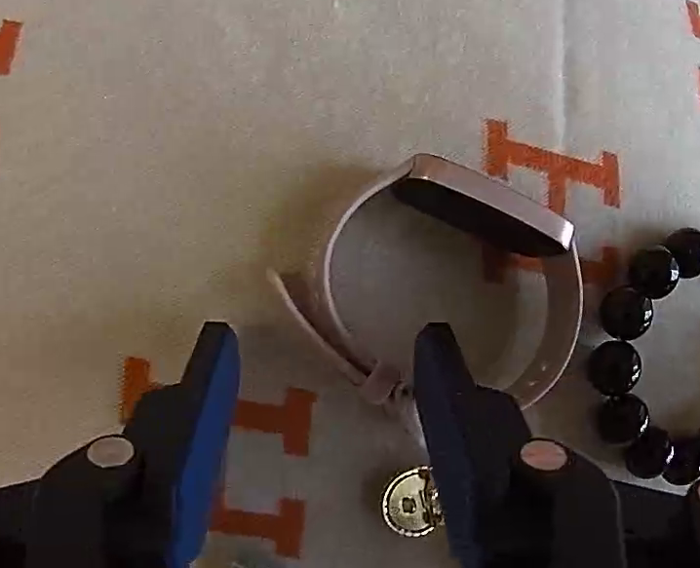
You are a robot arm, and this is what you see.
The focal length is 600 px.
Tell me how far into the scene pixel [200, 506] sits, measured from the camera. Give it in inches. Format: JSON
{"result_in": 3.2}

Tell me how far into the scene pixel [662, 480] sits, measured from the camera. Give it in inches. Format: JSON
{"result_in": 6.5}

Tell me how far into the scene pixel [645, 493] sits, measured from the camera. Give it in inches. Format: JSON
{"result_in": 3.0}

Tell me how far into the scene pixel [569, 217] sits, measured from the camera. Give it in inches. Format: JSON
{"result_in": 6.3}

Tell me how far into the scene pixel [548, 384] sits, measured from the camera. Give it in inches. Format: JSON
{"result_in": 5.8}

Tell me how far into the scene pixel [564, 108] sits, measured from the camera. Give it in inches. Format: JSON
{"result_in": 6.3}

